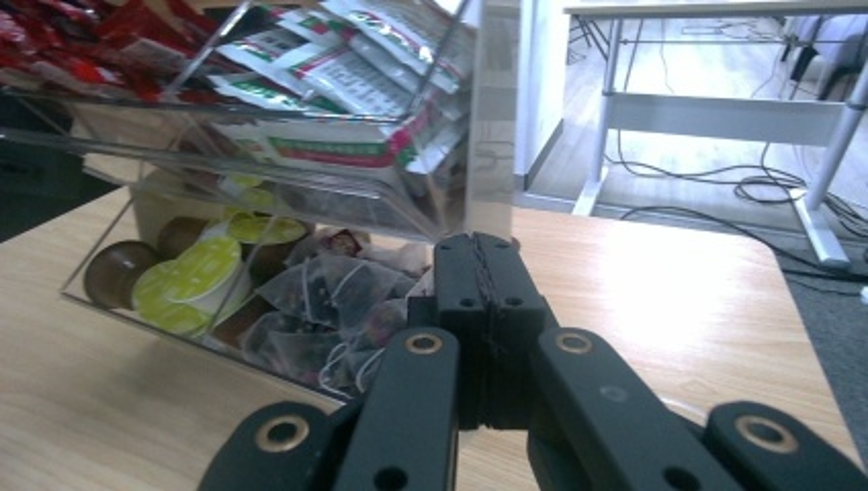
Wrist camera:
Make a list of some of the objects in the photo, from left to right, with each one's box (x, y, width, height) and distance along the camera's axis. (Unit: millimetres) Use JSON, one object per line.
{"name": "clear plastic organizer", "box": [0, 0, 481, 241], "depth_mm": 190}
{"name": "red candy packet", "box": [31, 51, 104, 47], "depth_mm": 201}
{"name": "clear plastic organizer", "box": [61, 190, 369, 209], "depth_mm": 289}
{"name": "mesh tea bag", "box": [242, 311, 98, 74], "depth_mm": 262}
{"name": "mesh tea bag", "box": [258, 258, 80, 69], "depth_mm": 290}
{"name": "white metal desk", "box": [563, 0, 305, 268], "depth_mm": 1451}
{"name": "black cable", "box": [620, 207, 248, 77], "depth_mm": 1332}

